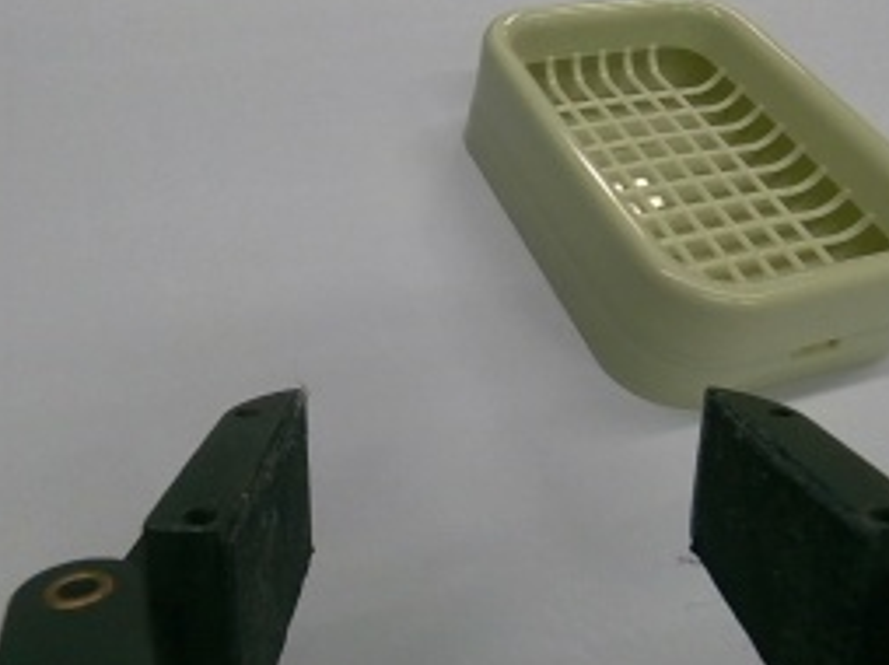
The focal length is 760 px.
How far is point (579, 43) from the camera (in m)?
0.22
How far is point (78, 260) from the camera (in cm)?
18.8
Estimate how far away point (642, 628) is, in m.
0.14
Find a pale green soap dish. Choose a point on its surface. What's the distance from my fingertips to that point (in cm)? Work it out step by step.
Where the fingertips would meet: pixel (488, 453), depth ≈ 11.4 cm
Pale green soap dish: pixel (747, 236), depth ≈ 19.0 cm
Ahead = object depth − fingertip depth = 19.0 − 11.4 = 7.6 cm
Right of the fingertips ≈ 7.1 cm
Down from the fingertips ≈ -4.9 cm
Distance = √(ahead² + right² + down²) = √(7.6² + 7.1² + (-4.9)²) = 11.5 cm
